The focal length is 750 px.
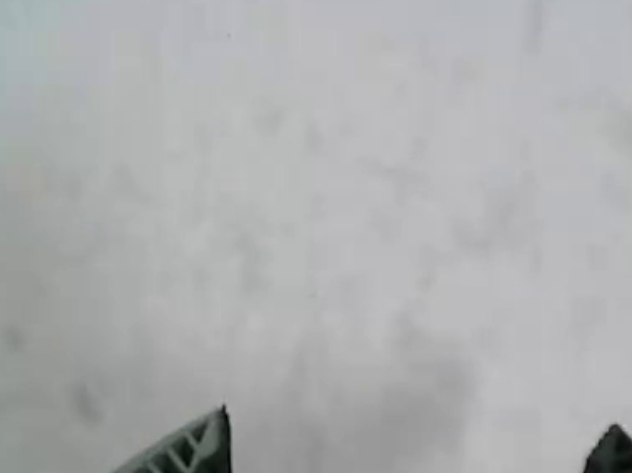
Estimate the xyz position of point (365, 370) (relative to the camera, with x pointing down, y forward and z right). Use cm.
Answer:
(3.0, 16.7, 1.1)

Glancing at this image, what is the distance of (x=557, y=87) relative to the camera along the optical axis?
183 mm

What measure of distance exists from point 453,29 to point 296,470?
0.371ft

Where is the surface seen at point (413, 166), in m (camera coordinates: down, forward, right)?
(-0.016, 0.182, 0.023)

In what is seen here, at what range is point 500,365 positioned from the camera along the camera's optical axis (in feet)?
0.533

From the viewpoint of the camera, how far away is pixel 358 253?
0.177 metres

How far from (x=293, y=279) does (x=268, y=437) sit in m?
0.037

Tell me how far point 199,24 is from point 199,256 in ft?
0.218

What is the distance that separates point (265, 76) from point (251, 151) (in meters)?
0.021

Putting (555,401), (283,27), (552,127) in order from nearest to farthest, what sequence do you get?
(555,401) → (552,127) → (283,27)

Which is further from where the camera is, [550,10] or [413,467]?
[550,10]

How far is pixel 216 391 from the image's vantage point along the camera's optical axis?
0.172 m

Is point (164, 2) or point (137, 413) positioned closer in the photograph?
point (137, 413)

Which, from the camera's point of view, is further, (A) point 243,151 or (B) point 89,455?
(A) point 243,151

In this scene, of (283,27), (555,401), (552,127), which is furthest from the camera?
(283,27)

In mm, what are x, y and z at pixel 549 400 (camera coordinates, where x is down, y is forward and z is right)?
(34, 158, 48)

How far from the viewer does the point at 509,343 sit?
0.164 metres

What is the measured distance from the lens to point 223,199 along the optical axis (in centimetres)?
18.8

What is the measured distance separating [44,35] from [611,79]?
15.0 cm

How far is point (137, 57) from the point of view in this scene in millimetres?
208

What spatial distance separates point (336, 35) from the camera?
0.652ft

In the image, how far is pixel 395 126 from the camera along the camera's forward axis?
0.613 feet

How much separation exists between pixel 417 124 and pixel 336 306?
0.049m
